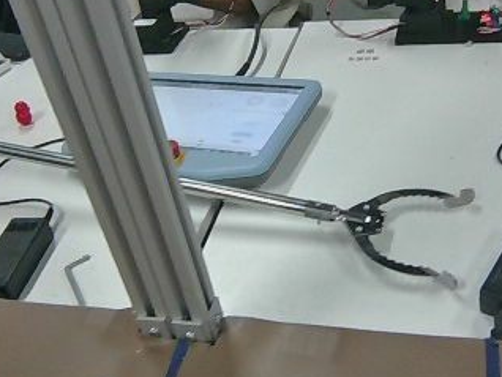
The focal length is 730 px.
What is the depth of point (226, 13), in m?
1.387
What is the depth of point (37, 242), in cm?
80.8
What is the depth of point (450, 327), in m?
0.658
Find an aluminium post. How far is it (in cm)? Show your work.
Pixel: (82, 70)
Edges: (33, 59), (131, 23)
Span in pixels = √((131 - 33)² + (59 - 23)²) = 104 px
Physical span ≈ 6.4 cm
Depth = focal length × physical span / span in pixels = 730 × 6.4 / 104 = 44.9 cm
